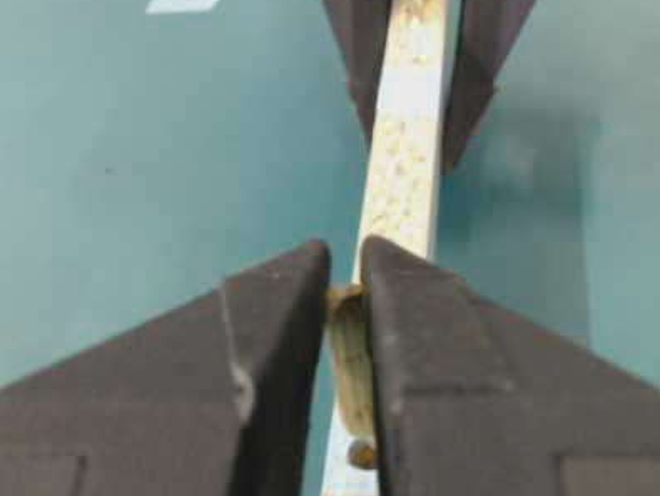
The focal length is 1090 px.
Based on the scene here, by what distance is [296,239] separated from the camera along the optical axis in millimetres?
317

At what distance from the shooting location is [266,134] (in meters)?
0.352

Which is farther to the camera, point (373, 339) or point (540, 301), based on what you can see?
point (540, 301)

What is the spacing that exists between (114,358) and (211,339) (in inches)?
0.40

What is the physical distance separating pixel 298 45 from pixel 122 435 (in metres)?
0.316

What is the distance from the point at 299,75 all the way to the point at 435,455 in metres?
0.302

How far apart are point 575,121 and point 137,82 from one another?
149 millimetres

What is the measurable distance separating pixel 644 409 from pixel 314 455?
18.4 centimetres

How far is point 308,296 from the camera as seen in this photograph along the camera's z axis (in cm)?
13.5

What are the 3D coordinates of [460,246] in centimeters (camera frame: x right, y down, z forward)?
(3.7, 0.0, 31.1)

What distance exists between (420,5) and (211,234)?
9.0 centimetres

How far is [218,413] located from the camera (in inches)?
3.61

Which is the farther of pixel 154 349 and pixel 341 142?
pixel 341 142

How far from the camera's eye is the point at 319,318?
147 millimetres

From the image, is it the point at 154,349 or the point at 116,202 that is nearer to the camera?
the point at 154,349

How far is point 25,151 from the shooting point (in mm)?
353

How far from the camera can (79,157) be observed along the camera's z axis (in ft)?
1.144

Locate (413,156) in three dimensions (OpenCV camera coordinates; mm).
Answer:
(20, -22, 261)

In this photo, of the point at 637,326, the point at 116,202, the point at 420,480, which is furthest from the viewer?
the point at 116,202

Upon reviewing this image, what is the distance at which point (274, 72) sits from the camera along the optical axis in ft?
1.237

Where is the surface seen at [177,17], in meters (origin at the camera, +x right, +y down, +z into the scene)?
(-0.057, -0.086, 0.406)

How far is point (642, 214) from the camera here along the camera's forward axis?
0.316m

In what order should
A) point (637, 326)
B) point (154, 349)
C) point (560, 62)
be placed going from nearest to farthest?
point (154, 349) → point (637, 326) → point (560, 62)
